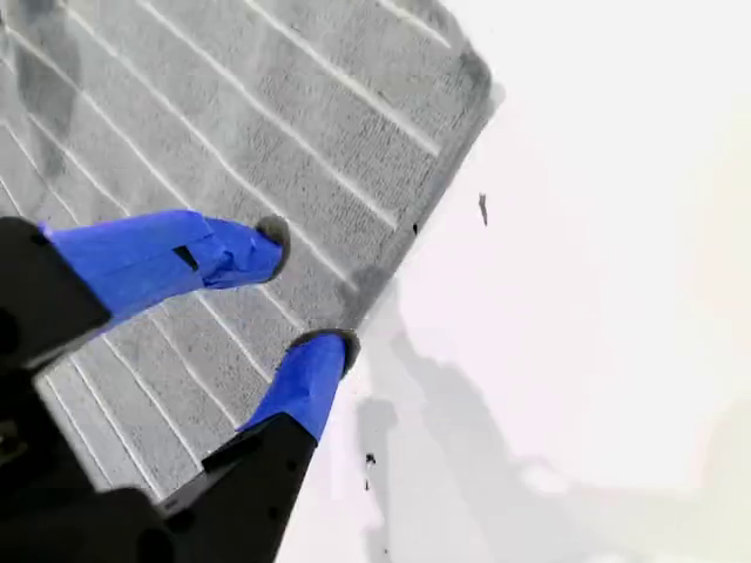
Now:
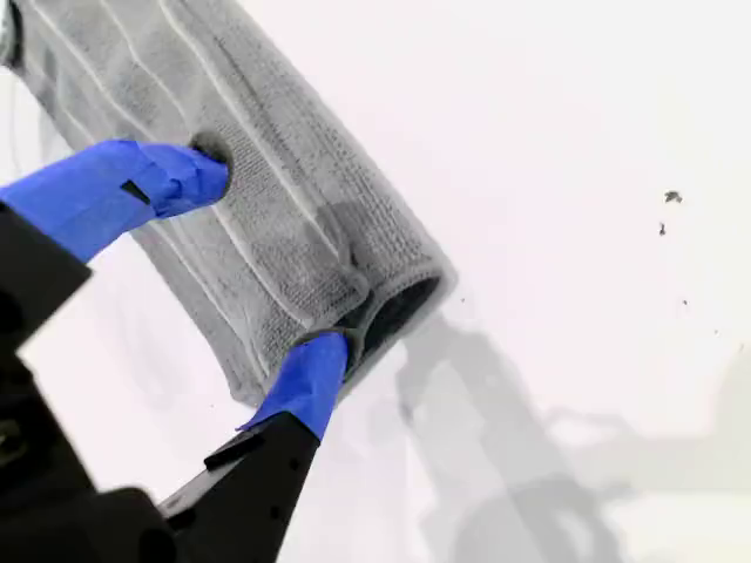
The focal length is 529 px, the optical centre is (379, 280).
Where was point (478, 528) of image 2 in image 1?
out of view
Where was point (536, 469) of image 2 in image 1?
out of view
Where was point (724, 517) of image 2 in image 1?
out of view
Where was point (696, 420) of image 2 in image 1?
out of view
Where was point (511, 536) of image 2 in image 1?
out of view
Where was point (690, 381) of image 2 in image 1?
out of view
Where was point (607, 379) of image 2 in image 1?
out of view
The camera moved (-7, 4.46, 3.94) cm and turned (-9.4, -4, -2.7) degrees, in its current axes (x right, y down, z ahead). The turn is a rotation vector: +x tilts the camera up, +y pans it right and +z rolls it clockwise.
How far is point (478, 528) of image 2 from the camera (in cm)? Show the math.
Same point in image 1: out of view, so can't triangulate
Depth by eye ≈ 18.2 cm
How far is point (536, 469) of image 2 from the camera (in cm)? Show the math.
Same point in image 1: out of view, so can't triangulate
Depth by eye ≈ 16.8 cm
